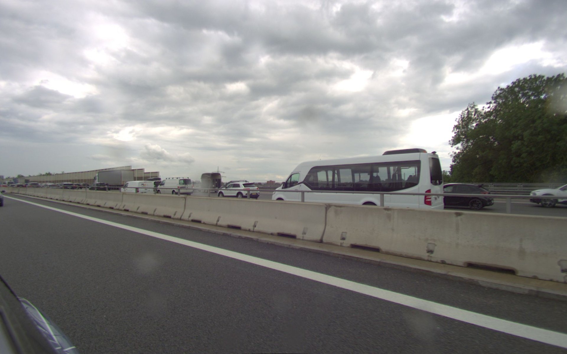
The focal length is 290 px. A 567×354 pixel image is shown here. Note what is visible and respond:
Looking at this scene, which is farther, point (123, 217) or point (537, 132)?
point (537, 132)

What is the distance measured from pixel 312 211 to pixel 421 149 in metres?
6.65

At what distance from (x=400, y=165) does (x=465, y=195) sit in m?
7.22

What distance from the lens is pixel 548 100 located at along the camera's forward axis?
40.1 m

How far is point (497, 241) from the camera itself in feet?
14.4

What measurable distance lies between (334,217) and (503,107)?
53.4 meters

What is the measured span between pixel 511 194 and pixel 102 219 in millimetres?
12783

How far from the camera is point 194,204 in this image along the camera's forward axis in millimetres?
10085

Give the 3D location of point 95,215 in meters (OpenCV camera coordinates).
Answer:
(-8.24, 1.72, 13.24)

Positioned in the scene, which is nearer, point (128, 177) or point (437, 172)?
point (437, 172)

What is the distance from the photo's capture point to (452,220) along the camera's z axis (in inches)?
189

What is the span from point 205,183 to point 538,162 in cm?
4470

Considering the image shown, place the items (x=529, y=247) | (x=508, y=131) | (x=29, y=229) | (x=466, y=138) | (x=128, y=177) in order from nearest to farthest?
(x=529, y=247) < (x=29, y=229) < (x=508, y=131) < (x=466, y=138) < (x=128, y=177)

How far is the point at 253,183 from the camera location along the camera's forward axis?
2453 centimetres

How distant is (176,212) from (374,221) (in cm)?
747

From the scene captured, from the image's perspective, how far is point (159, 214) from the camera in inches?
450

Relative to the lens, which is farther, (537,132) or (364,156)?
(537,132)

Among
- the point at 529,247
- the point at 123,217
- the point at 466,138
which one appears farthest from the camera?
the point at 466,138

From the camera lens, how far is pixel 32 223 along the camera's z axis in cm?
1101

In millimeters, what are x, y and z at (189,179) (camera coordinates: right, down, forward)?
(-9543, 329, 31275)

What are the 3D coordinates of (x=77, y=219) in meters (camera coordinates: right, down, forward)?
(-8.07, 1.70, 11.79)

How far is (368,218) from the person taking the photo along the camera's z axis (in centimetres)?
581

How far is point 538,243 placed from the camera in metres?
4.10
